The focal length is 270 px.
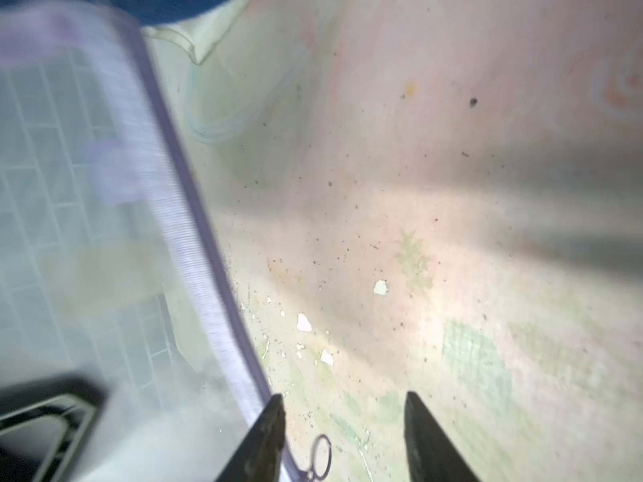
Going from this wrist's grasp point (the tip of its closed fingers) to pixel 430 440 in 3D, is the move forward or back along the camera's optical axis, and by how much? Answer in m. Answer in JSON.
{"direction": "back", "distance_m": 0.025}

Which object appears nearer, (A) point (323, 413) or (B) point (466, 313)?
(B) point (466, 313)

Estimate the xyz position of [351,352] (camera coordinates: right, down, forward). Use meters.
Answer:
(0.024, 0.081, 0.208)

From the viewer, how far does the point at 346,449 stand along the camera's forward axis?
0.790 ft

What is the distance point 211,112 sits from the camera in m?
0.283

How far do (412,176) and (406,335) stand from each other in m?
0.091

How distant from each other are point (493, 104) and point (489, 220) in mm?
46

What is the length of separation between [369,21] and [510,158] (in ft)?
0.320

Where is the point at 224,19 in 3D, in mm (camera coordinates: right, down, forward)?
(-78, -167, 230)

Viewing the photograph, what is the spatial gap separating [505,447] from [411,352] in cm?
6.3

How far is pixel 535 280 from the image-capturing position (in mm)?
112

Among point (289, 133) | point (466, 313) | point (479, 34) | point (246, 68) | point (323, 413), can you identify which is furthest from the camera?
point (323, 413)

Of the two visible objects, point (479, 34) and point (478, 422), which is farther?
point (478, 422)

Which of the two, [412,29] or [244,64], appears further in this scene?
[244,64]

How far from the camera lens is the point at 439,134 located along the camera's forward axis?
0.129 metres

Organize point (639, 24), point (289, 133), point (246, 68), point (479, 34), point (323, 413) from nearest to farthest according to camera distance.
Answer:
point (639, 24)
point (479, 34)
point (289, 133)
point (246, 68)
point (323, 413)

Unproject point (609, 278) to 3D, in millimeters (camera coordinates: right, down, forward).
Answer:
(108, 13, 95)

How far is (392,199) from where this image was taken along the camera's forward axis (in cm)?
15.5

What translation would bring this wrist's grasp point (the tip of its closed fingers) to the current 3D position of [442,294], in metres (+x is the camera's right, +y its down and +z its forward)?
(0.060, -0.026, 0.051)

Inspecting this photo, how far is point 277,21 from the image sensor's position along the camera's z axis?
191 mm

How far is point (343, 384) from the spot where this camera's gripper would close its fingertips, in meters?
0.143

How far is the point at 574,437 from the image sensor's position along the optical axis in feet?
0.366

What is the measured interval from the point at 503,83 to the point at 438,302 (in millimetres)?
100

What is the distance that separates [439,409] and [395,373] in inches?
1.27

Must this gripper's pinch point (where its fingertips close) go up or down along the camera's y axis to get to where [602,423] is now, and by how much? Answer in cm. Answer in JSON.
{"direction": "down", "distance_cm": 1.8}

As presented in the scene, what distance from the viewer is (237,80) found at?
0.788 ft

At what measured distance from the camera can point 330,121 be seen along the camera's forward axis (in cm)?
17.6
